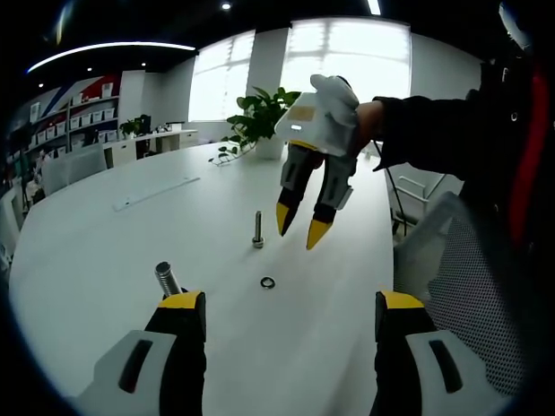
> Where along the depth axis is the large bolt at 168,278, counting from the camera?
roughly 14.8 cm
> What's nearer the camera in this picture, the point at 449,228 or the point at 219,108?
the point at 449,228
> Work out how much farther the point at 393,281 lies from the camera than the point at 307,343 does.
roughly 8.2 cm
> is the point at 344,294 behind the point at 245,214 depth-wise
no
> 10 cm: is the point at 190,247 farther than that from the camera?
yes
> I'd like to know the distance between the point at 219,108 and the large bolt at 168,278.
roughly 374.7 cm
